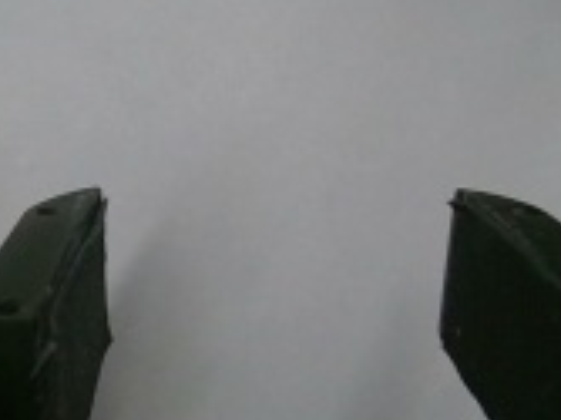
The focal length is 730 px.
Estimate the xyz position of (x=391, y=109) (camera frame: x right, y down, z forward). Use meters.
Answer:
(0.025, -0.023, 0.174)

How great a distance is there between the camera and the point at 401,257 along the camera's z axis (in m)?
0.162

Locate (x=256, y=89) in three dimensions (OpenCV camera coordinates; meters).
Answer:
(-0.006, -0.027, 0.164)

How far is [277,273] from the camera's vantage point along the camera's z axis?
0.494ft

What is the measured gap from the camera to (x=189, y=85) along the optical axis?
15.8 centimetres

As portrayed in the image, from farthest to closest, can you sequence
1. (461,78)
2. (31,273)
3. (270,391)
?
(461,78), (270,391), (31,273)

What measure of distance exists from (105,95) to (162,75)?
14 mm

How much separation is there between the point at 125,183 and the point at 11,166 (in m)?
0.023

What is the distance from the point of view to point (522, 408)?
0.087 metres

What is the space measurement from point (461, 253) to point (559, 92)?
10.8 centimetres

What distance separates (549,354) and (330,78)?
0.103m

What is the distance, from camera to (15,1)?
151 mm

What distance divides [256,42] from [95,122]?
0.142ft

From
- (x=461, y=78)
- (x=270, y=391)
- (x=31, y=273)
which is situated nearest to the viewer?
(x=31, y=273)

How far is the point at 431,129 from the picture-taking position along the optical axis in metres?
0.176

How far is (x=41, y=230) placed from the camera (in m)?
0.091

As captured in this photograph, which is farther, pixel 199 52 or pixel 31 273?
pixel 199 52

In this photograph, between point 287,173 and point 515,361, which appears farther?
point 287,173

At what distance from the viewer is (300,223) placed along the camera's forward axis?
156 mm

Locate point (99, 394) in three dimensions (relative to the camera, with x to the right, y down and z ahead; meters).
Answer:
(-0.034, 0.034, 0.131)

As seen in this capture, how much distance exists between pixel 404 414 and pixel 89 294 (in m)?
0.080

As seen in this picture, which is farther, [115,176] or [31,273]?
[115,176]

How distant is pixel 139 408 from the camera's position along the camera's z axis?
0.434 feet
